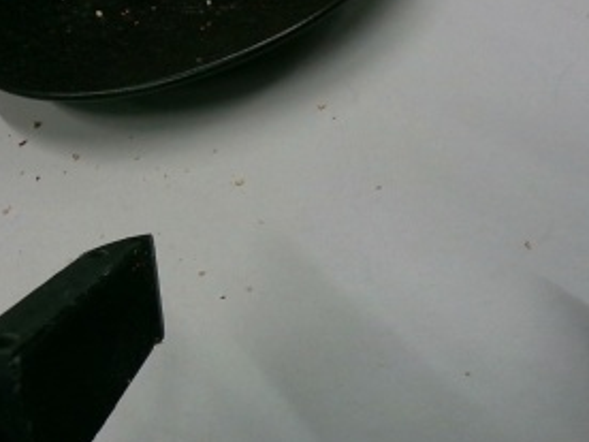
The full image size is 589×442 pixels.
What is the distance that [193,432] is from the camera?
0.111 m

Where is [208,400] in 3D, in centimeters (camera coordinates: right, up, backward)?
(-2.0, -4.3, -11.4)

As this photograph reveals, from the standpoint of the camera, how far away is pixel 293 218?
137 millimetres

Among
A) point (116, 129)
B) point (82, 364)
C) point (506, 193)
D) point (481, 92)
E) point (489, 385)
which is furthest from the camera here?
point (116, 129)

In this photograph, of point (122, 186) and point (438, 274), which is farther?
point (122, 186)

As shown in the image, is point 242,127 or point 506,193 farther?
point 242,127

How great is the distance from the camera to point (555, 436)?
89mm

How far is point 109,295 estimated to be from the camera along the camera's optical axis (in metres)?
0.077

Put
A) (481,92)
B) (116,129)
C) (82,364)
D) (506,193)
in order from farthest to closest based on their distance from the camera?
(116,129)
(481,92)
(506,193)
(82,364)

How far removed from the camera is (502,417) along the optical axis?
0.308ft

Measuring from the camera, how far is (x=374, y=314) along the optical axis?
114 millimetres

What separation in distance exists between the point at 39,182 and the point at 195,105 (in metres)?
0.062

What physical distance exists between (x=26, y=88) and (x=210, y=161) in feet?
0.233

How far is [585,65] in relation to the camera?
0.460 feet

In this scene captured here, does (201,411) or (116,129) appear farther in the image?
(116,129)

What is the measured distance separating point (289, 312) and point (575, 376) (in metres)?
0.068

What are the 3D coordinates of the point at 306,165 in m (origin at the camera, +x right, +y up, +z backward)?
(0.004, 0.018, -0.148)

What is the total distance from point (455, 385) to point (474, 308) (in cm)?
1.9

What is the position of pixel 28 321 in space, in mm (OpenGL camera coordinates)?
(-35, -13, -65)

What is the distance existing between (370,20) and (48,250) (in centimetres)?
14.3

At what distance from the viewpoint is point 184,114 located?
0.582ft

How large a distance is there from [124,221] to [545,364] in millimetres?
127

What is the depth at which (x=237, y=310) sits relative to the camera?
12.5cm
